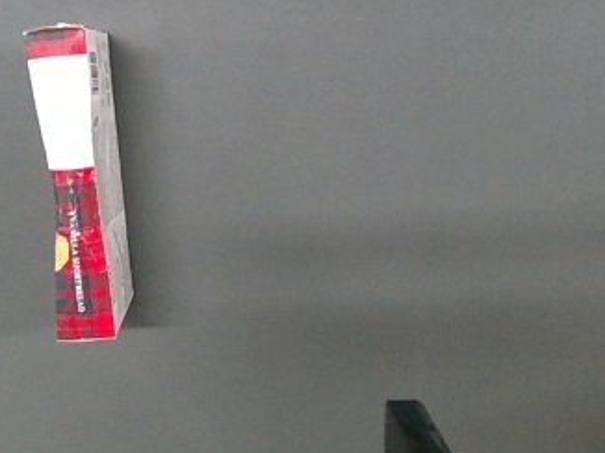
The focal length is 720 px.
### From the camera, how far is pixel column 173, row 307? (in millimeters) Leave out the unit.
552

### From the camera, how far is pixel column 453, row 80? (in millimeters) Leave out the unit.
532

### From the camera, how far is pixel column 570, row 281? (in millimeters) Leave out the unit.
581

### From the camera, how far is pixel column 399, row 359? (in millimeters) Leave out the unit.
585

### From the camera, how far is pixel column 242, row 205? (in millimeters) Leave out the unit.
538

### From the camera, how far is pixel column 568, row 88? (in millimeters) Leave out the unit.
542

